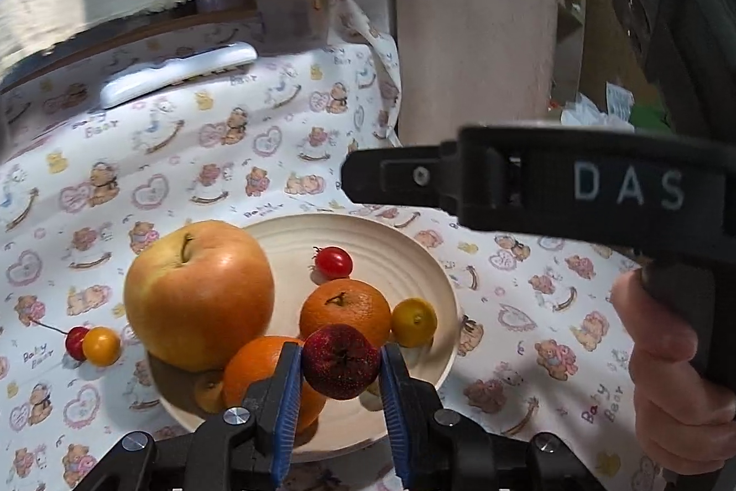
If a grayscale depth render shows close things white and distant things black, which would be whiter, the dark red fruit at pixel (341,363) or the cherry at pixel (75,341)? the dark red fruit
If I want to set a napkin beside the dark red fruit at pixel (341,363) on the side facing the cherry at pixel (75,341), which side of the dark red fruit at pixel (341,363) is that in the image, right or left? left
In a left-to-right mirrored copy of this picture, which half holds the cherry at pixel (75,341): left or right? right
